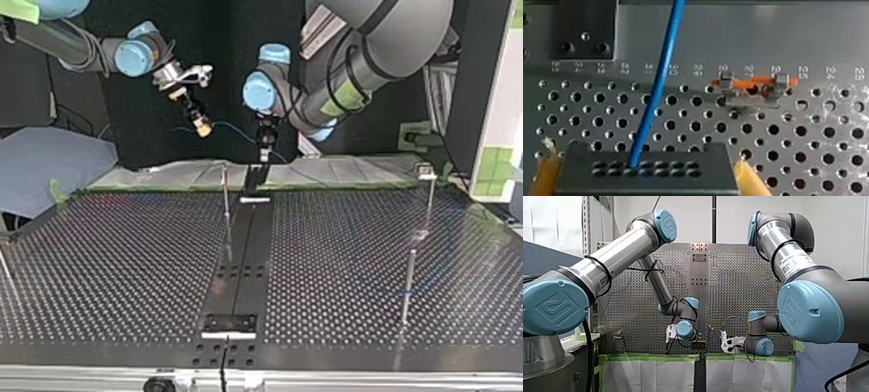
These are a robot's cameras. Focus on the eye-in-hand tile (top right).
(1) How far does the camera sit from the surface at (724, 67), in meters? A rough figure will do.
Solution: 0.41 m
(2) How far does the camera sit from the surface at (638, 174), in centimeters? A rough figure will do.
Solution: 12 cm
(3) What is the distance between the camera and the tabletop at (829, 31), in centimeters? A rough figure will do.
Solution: 41 cm
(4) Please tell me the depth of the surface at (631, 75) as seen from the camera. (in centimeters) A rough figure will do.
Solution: 42 cm
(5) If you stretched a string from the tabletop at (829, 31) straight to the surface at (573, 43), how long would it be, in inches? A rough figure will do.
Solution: 8 in
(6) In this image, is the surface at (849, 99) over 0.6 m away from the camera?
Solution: no
